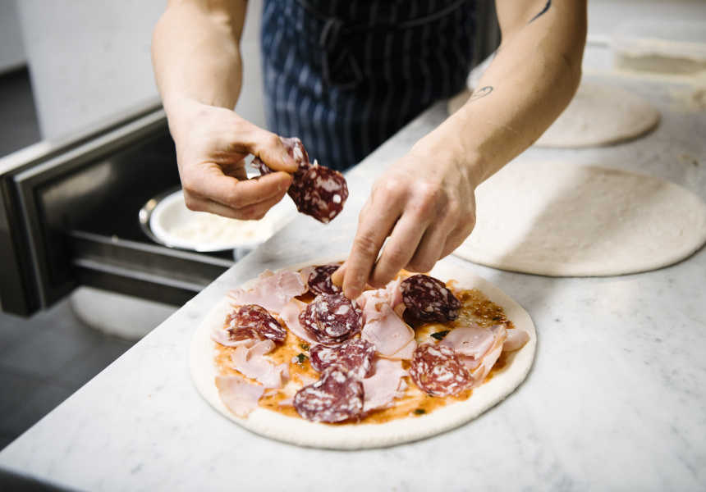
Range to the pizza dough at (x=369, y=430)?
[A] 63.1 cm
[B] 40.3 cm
[A] 63.1 cm
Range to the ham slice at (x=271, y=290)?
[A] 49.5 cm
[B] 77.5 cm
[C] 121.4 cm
[B] 77.5 cm
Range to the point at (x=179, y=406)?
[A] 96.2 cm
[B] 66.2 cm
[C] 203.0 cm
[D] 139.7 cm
[B] 66.2 cm
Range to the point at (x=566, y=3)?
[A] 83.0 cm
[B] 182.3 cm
[A] 83.0 cm
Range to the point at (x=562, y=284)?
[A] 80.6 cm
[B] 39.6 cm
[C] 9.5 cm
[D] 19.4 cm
[A] 80.6 cm
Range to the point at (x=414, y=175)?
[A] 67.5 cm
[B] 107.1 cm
[A] 67.5 cm
